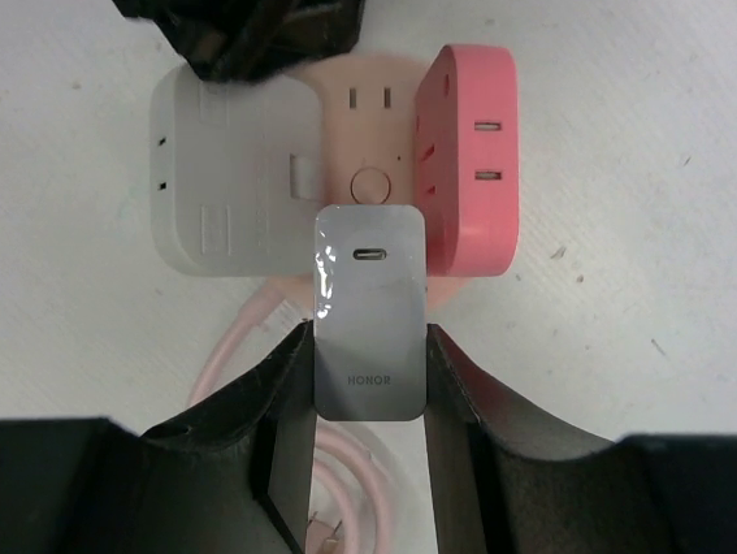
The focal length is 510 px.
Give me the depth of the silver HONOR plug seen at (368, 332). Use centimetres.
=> 13.0 centimetres
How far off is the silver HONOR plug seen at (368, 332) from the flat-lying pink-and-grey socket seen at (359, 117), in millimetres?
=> 118 millimetres
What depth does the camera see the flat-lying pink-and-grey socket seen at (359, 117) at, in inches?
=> 8.5 inches
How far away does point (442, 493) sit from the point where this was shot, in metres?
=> 0.106 metres
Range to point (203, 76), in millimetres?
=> 133 millimetres
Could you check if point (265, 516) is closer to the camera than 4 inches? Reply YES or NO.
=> YES
